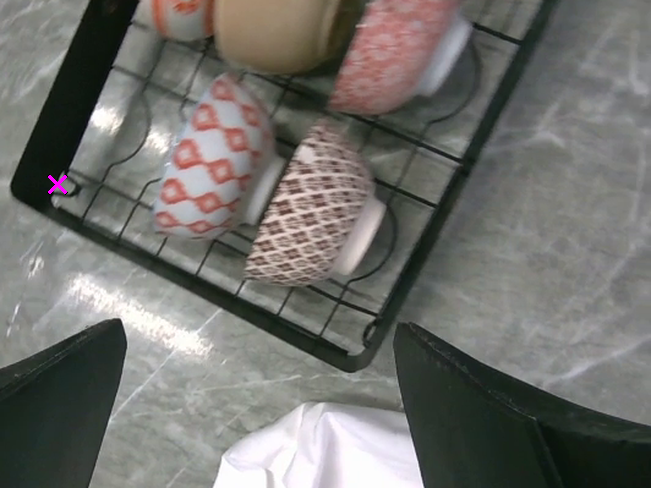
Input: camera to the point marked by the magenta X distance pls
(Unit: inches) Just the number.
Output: 16.3
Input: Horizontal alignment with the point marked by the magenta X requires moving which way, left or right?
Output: left
